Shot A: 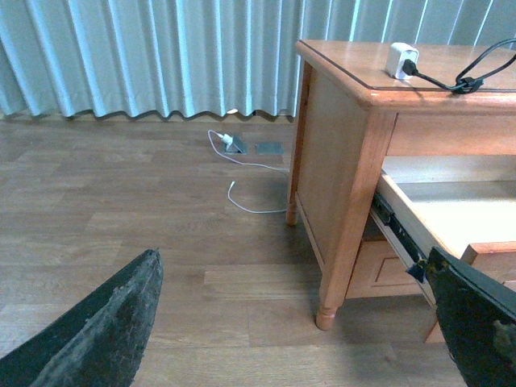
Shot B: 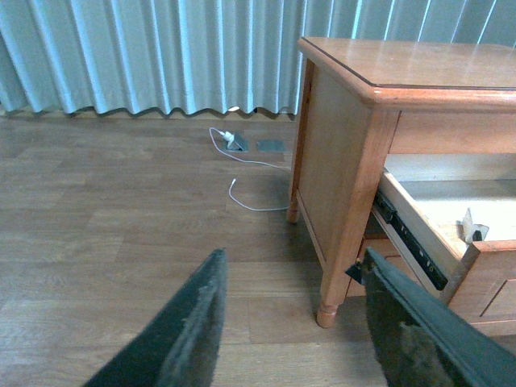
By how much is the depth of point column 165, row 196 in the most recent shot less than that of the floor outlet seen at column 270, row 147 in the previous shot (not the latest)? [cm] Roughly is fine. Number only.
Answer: 39
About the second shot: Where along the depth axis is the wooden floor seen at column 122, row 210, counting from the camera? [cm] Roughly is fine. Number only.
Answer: 102
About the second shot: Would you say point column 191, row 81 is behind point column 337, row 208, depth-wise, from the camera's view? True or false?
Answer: True.
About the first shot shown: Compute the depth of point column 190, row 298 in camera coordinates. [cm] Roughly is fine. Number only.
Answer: 75
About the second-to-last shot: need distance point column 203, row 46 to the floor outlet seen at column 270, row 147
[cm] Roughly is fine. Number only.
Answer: 60
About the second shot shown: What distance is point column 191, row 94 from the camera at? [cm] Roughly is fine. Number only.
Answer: 167
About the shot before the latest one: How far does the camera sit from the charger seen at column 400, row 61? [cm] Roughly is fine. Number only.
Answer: 41
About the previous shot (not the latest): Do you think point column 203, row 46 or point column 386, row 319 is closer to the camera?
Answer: point column 386, row 319
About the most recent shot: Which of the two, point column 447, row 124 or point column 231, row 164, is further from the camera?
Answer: point column 231, row 164
